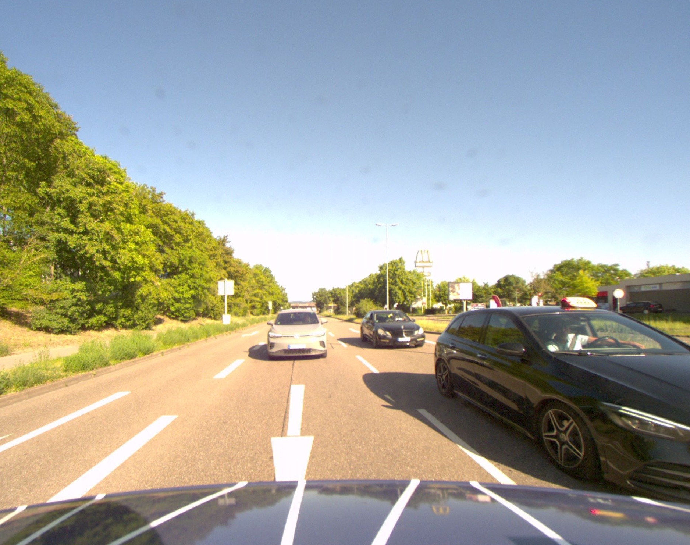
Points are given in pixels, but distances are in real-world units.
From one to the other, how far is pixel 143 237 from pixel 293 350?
11.5 metres

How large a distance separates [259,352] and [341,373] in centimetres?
556

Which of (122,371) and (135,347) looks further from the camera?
(135,347)

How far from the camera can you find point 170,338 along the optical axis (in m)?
12.9

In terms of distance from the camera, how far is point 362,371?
871 cm

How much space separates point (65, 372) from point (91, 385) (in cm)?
66

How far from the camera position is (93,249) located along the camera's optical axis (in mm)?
12543

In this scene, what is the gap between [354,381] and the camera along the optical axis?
754 centimetres

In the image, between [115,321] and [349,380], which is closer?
[349,380]

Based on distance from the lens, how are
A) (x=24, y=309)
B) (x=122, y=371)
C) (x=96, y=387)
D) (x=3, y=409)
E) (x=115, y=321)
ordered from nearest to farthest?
1. (x=3, y=409)
2. (x=96, y=387)
3. (x=122, y=371)
4. (x=24, y=309)
5. (x=115, y=321)

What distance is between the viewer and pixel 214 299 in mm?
36131

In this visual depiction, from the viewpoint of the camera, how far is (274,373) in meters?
8.63

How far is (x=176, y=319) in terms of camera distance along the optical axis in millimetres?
27955

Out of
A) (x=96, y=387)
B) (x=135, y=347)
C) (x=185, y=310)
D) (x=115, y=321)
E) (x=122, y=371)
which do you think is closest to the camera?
(x=96, y=387)

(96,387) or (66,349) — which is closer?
(96,387)

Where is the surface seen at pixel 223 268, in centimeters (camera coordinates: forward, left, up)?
(3980, 1519, 52)

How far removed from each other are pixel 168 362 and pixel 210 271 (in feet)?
67.9

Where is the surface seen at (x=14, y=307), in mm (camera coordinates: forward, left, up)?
(11196, 12672, -1277)

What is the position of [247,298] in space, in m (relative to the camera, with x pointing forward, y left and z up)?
(64.42, 19.80, -5.20)

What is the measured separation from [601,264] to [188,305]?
74875 millimetres

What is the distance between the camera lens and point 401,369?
9.15 metres

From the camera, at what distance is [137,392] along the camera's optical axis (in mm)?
6556

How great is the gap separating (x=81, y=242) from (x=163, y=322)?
1338cm
